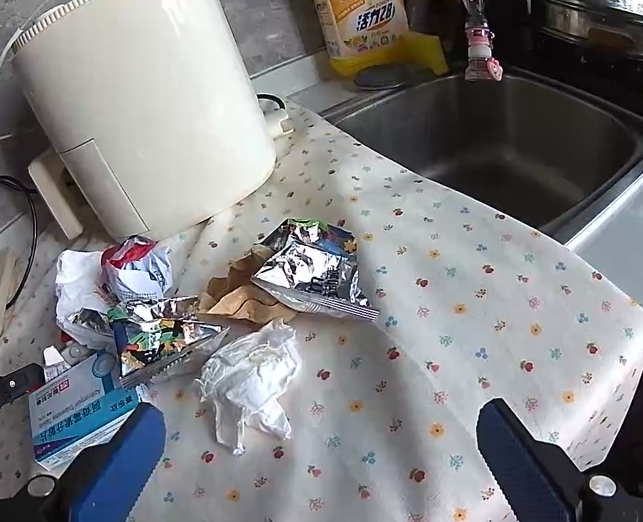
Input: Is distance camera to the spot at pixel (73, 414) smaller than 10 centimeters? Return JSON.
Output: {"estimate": false}
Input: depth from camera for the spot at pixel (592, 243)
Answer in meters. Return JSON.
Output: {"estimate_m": 0.259}
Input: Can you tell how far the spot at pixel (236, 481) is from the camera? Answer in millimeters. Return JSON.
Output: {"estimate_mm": 203}
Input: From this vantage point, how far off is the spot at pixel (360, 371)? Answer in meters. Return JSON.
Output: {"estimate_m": 0.234}
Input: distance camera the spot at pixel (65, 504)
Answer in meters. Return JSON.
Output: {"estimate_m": 0.059}
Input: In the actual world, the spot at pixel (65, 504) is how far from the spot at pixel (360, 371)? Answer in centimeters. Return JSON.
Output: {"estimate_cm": 19.2}
